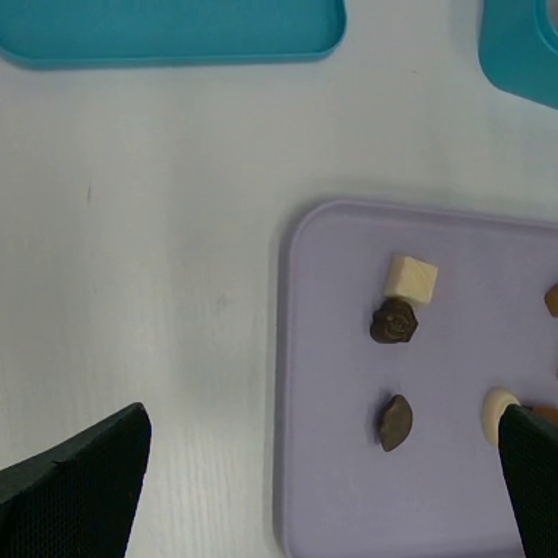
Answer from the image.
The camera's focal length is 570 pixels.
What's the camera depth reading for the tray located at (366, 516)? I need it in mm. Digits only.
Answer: 339
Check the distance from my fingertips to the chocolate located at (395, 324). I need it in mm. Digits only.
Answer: 180
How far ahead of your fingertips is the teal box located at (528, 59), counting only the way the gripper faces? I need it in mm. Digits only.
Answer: 262
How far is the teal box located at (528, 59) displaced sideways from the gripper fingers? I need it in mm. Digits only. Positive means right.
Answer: 118
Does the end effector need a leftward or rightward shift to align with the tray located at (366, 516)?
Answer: right
